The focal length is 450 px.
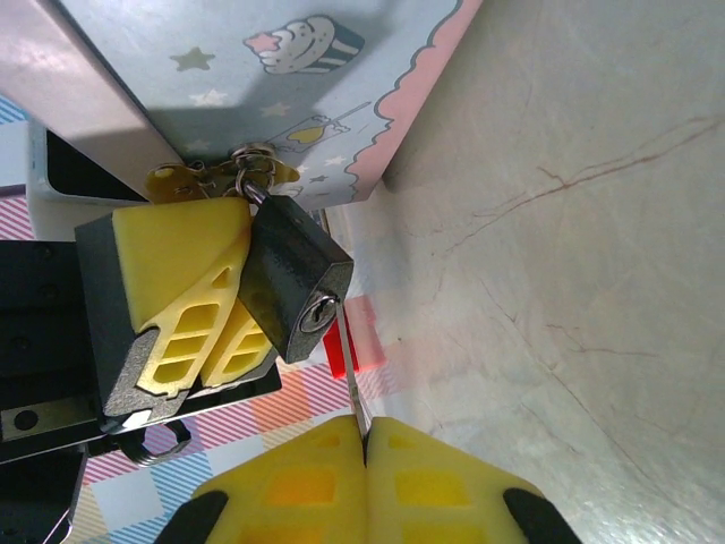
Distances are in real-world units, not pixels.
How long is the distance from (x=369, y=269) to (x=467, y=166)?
0.171 m

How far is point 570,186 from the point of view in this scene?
71 mm

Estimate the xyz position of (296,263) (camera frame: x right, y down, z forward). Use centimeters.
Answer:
(-1.4, -0.2, 10.3)

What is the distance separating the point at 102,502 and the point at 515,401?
0.788 metres

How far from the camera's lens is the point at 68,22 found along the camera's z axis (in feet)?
0.197

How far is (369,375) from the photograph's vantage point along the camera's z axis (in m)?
0.420

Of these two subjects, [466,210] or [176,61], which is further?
[466,210]

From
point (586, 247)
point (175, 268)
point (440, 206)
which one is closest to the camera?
point (586, 247)

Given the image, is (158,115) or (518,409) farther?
(518,409)

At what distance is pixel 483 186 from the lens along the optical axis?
101mm

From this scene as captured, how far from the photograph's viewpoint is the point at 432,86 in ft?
0.342

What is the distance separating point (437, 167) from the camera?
4.91 inches

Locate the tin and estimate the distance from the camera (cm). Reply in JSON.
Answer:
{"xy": [317, 81], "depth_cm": 9.0}

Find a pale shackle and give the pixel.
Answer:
(259, 195)

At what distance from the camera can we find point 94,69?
7.0 centimetres

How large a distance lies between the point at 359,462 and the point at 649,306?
4.9cm

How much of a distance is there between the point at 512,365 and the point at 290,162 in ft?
0.269

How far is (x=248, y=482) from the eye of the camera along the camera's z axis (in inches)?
2.61

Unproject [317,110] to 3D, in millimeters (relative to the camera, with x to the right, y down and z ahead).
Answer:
(-9, -38, 102)
